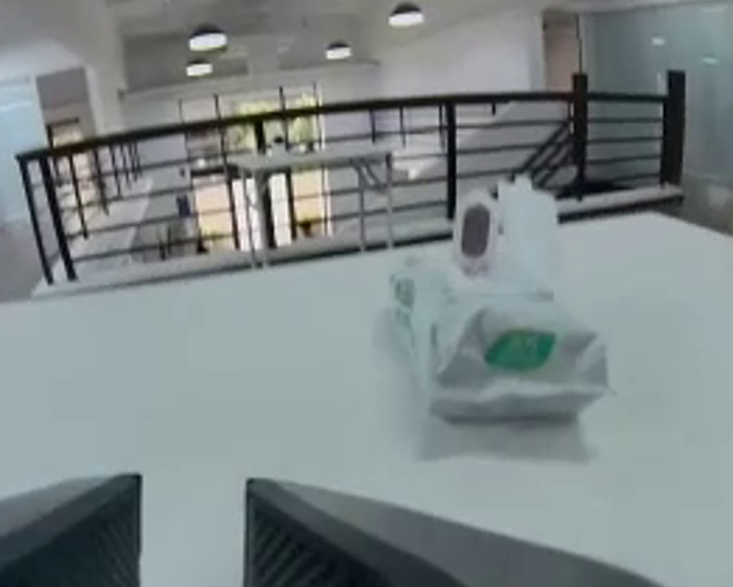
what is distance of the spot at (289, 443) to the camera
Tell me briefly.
The scene depth at the spot at (289, 443) is 0.228 m.
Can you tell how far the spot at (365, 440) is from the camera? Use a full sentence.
The spot at (365, 440) lies at roughly 0.233 m from the camera.
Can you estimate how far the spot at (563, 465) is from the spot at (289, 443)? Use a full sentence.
The estimated distance from the spot at (563, 465) to the spot at (289, 443) is 0.143 m.
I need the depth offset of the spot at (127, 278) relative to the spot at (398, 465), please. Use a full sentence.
The extra depth of the spot at (127, 278) over the spot at (398, 465) is 1.970 m.
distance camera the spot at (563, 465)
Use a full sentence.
Measured from the camera, the spot at (563, 465) is 0.218 m away.
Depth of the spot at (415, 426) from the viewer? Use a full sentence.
As far as I can tell, the spot at (415, 426) is 0.246 m from the camera.
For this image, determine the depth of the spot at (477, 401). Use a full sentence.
In this image, the depth of the spot at (477, 401) is roughly 0.230 m.
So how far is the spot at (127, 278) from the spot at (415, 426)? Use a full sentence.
As the crow flies, the spot at (127, 278) to the spot at (415, 426) is 2.402 m.
